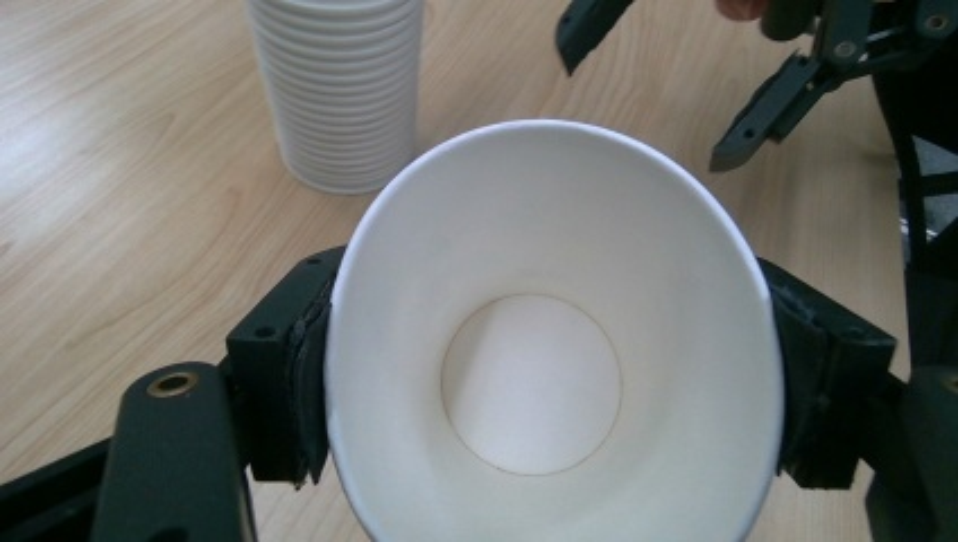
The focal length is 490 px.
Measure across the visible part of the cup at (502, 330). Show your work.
Physical size: about 6.7 cm
Edge pixels: (331, 330), (773, 330)
Size in the image = 773 - 331 = 442 px
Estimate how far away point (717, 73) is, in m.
0.37
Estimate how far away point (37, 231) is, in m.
0.22
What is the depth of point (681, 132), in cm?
32.6
